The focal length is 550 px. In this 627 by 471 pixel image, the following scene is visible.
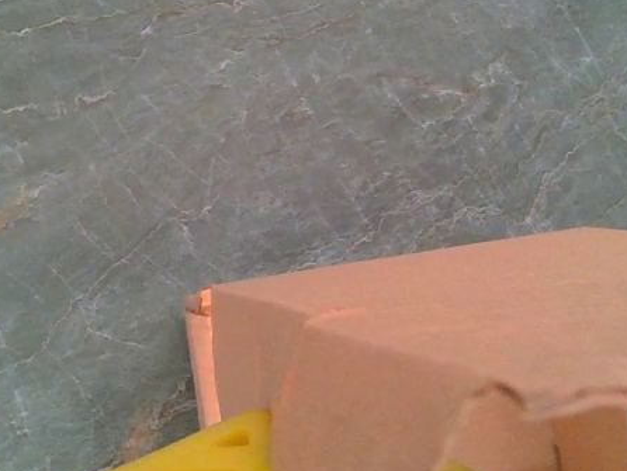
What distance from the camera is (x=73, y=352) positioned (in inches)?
7.90

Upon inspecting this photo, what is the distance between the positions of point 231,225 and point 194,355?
0.06 metres

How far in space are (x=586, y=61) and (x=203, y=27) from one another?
22.2 cm

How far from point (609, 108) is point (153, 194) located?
25.9 centimetres

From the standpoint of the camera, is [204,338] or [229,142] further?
[229,142]

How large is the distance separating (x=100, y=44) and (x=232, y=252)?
112 millimetres

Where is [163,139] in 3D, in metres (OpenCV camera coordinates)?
(-0.065, -0.042, 0.235)

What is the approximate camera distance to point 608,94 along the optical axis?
32.6cm

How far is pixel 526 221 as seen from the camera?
282 mm

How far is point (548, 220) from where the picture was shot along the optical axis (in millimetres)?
287

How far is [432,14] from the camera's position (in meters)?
0.30

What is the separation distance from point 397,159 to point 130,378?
156 millimetres

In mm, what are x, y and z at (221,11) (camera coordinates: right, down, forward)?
(-45, -109, 263)

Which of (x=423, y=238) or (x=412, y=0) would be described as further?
(x=412, y=0)

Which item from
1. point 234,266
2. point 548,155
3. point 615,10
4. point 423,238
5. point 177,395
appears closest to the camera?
point 177,395

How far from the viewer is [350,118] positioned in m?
0.27

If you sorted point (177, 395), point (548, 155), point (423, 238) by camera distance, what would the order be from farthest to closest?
point (548, 155) → point (423, 238) → point (177, 395)

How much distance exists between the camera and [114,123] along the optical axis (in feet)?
0.76

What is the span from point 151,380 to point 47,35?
15.5cm

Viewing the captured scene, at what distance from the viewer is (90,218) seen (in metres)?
0.22

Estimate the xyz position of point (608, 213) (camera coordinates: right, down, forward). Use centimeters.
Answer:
(15.3, -1.2, 30.0)

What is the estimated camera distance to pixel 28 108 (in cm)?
22.0
